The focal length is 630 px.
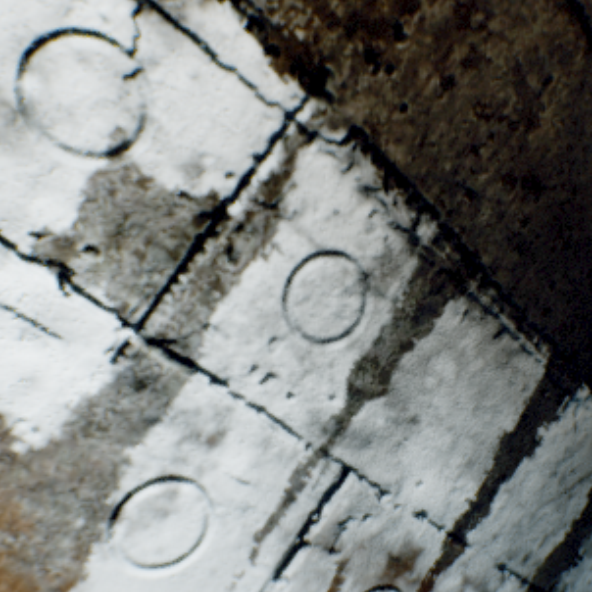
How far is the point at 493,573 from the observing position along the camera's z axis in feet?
3.14

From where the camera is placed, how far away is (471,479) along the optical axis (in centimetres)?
91

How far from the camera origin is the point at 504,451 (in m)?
0.93

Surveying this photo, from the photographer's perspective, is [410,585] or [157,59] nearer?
[157,59]

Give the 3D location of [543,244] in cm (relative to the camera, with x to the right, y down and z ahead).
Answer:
(37, -7, 90)

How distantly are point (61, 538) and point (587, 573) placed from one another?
911 mm

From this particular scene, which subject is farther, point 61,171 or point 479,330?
point 479,330

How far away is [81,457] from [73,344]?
0.40 ft

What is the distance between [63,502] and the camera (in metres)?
0.67

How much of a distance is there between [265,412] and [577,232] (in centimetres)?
55

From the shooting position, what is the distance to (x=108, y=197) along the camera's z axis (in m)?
0.65

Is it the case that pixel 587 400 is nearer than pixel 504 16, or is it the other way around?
pixel 504 16

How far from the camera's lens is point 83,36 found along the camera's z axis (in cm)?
63

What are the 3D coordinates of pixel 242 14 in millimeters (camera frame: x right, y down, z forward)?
(-50, -283, 686)

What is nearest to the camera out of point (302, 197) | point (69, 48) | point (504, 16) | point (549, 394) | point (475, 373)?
point (69, 48)

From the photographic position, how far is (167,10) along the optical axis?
0.66 meters

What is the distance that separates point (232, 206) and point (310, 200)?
0.31ft

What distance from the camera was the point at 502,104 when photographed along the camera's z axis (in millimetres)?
831

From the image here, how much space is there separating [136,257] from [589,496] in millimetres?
865

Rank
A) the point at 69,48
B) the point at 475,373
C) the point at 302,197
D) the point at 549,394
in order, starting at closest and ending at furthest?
the point at 69,48 < the point at 302,197 < the point at 475,373 < the point at 549,394

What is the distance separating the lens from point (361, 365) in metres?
0.80

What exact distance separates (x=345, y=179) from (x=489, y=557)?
2.10 ft

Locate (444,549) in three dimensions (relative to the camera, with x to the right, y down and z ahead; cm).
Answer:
(23, 39, 90)
